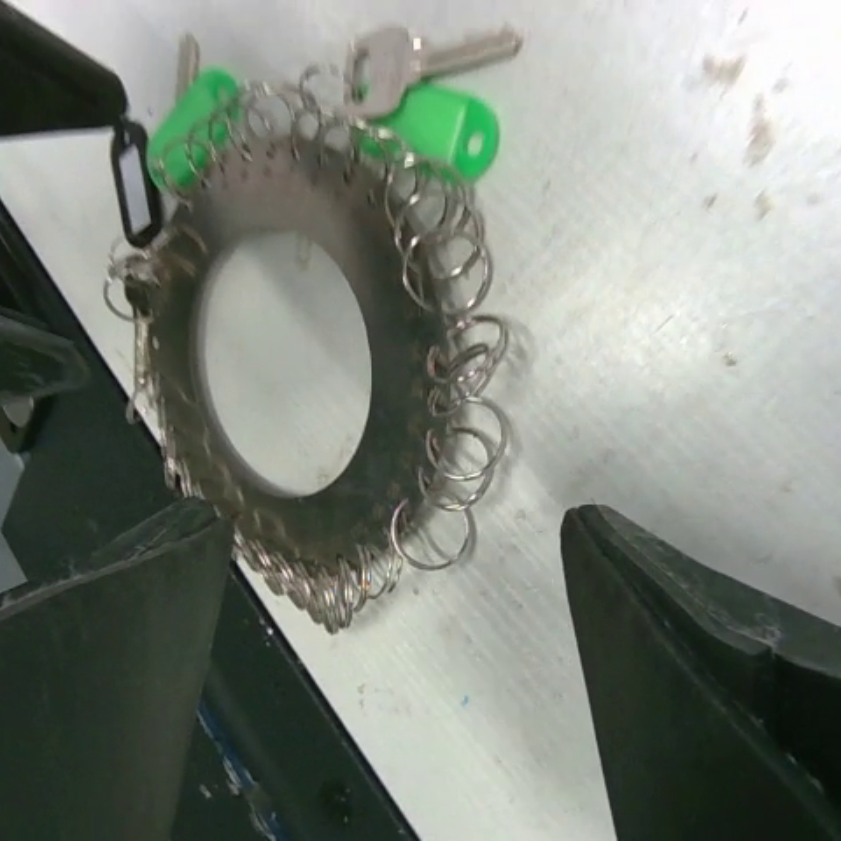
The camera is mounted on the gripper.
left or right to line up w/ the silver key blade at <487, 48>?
Right
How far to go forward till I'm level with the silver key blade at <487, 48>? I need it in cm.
11.0 centimeters
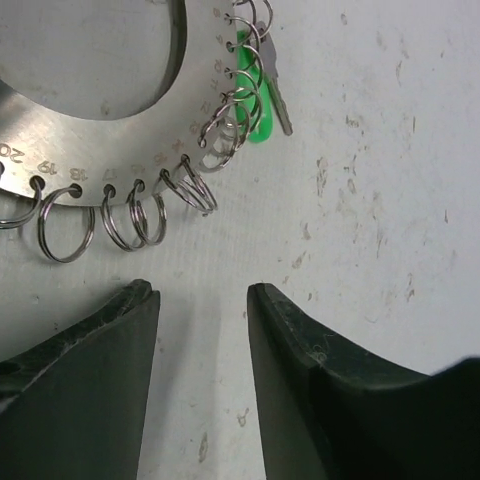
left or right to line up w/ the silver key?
Right
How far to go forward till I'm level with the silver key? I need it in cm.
11.9 centimeters
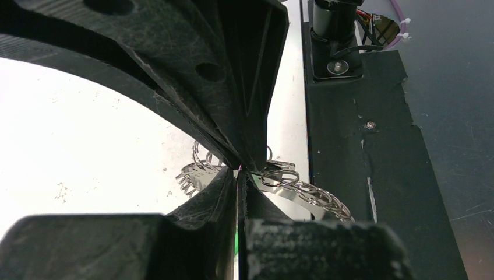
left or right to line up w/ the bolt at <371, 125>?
Right
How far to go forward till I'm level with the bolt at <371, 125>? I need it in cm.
14.3 centimeters
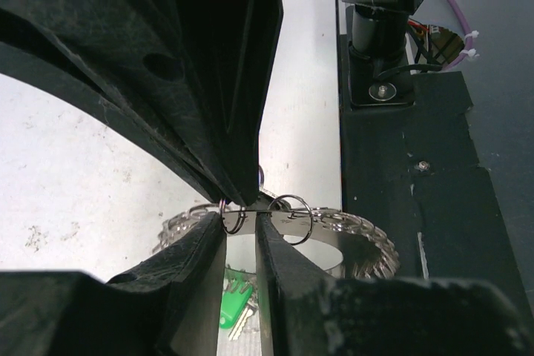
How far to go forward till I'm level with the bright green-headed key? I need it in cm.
2.0 centimeters
